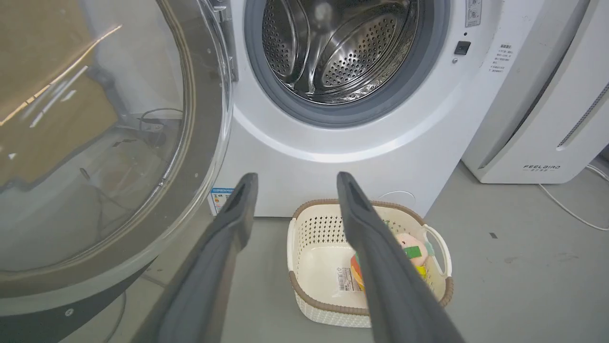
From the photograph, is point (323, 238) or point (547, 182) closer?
point (323, 238)

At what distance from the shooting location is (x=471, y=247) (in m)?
0.630

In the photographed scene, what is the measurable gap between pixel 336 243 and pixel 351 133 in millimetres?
296

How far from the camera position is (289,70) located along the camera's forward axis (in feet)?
2.530

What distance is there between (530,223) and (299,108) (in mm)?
823

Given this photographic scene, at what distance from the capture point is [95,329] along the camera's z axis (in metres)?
0.449

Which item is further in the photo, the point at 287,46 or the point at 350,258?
the point at 287,46

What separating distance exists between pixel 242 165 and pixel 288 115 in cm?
15.8

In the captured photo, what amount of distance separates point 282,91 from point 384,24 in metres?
0.367

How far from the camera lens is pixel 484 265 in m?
0.590

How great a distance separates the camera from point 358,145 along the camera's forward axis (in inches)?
20.16

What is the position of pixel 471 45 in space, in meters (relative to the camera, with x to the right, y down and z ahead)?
(0.295, -0.208, 0.385)

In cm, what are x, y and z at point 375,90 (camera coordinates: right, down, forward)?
(15.4, -15.5, 47.7)

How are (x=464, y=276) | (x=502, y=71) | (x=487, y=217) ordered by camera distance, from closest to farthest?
(x=502, y=71)
(x=464, y=276)
(x=487, y=217)

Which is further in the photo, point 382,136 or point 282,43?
point 282,43

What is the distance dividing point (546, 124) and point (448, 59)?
0.517 meters

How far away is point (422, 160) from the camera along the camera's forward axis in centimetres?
52.1

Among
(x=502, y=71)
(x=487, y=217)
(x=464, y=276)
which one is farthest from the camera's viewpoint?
(x=487, y=217)

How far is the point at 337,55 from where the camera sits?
0.707m

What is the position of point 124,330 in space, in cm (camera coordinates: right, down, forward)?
(-35.8, 33.7, 45.3)

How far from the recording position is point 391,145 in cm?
50.6

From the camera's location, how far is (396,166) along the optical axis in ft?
1.740

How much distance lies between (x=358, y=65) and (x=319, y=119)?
0.297 meters
